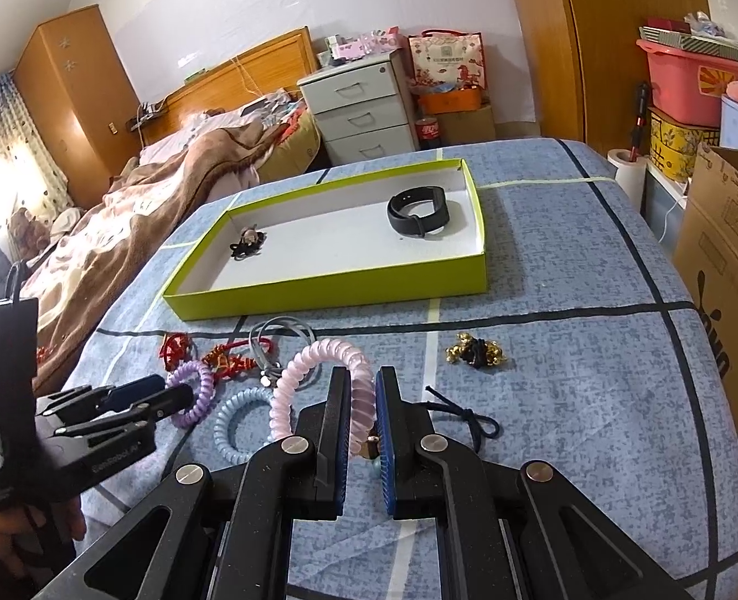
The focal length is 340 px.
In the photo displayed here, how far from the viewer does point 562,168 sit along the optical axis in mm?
290

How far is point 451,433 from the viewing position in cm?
15.6

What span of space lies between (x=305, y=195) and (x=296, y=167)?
97.0cm

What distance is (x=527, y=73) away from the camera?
1.281 metres

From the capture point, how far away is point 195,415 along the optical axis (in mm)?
199

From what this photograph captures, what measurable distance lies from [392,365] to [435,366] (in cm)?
2.5

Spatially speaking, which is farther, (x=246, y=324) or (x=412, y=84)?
(x=412, y=84)

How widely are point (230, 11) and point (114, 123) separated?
1.104 metres

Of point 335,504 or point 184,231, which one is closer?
point 335,504

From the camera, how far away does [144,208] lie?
37.63 inches

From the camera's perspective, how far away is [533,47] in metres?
0.999

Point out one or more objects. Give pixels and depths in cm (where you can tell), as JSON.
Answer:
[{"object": "green tray", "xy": [329, 297], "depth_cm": 23.5}, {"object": "pink coil bracelet", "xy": [326, 364]}]

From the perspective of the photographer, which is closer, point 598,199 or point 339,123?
point 598,199

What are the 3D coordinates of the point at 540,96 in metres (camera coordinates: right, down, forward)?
(0.765, -0.888, 1.168)

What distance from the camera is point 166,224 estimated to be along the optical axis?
28.66 inches

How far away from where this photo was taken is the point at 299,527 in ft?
0.451

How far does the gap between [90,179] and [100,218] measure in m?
0.974

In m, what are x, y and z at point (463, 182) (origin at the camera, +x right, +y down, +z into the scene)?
(0.090, -0.112, 0.304)
